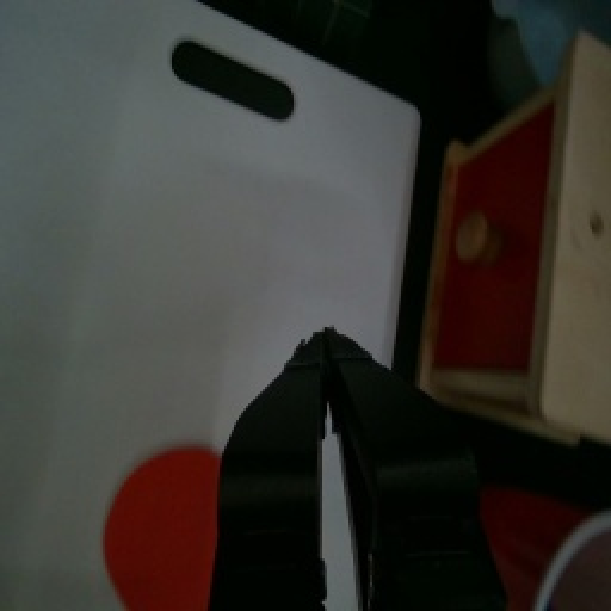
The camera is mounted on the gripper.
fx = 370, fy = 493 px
Guess how far the spot at (380, 464) is from the lens.
A) 72 mm B) 15 mm C) 43 mm D) 25 mm
Answer: A) 72 mm
Along the viewing direction, how far away is the spot at (41, 182)?
A) 386 mm B) 129 mm C) 669 mm D) 223 mm
Answer: D) 223 mm
So how far is the spot at (110, 106) from the spot at (249, 113)?
A) 89 mm B) 50 mm
Answer: A) 89 mm
How far is the spot at (473, 318) from me, looking through this camera?
A) 122 mm B) 235 mm
Answer: B) 235 mm
Checking: how far is the spot at (452, 559) from my camera right now?
A) 66 mm B) 26 mm C) 106 mm D) 42 mm
Answer: A) 66 mm
How far is the spot at (89, 79) from where the picture was taken?
A) 235 mm B) 352 mm
Answer: A) 235 mm
From this vantage point, how far off is the spot at (110, 106)?
A) 150 mm B) 238 mm C) 59 mm D) 94 mm
Answer: B) 238 mm
What's the distance from my viewpoint to the spot at (249, 113)?
A) 263 mm B) 140 mm
Answer: A) 263 mm
